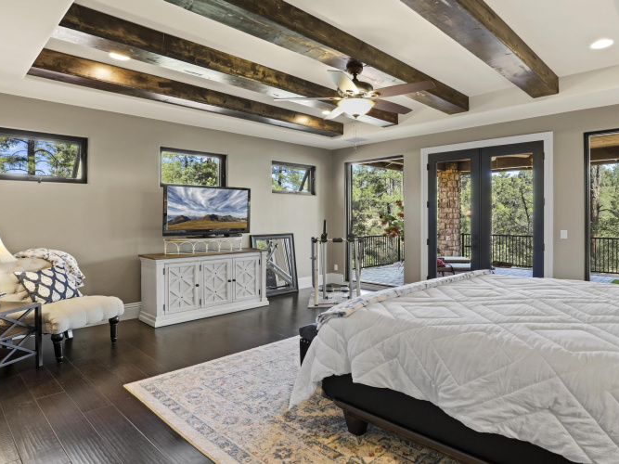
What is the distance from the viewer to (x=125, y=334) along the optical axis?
461 cm

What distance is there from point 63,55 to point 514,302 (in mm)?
4262

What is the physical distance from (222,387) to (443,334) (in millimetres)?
1867

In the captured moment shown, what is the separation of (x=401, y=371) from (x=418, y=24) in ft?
8.47

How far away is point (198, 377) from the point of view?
3.27m

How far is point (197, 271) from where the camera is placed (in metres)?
5.24

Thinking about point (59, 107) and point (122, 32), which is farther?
point (59, 107)

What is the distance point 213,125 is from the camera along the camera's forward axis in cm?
583

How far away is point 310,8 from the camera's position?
2877 millimetres

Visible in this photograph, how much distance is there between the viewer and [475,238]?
18.0ft

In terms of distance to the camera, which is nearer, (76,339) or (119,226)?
(76,339)

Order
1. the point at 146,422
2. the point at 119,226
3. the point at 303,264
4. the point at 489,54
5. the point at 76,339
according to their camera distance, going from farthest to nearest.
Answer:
the point at 303,264
the point at 119,226
the point at 76,339
the point at 489,54
the point at 146,422

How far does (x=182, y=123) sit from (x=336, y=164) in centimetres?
290

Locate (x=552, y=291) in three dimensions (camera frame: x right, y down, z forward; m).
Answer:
(1.66, 0.41, 2.60)

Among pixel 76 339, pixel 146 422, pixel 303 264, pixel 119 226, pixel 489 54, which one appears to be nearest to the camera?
pixel 146 422

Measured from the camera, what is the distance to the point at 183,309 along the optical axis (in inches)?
202

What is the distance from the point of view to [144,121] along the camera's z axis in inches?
214

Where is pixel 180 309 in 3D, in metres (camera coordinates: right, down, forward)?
(-1.55, 0.95, 5.11)

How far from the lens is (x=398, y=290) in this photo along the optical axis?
2657mm

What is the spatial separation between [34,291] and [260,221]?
126 inches

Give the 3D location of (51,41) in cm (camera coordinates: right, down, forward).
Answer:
(-215, -161, 364)

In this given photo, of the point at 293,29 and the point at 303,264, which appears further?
the point at 303,264

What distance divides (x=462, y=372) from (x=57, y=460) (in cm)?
213
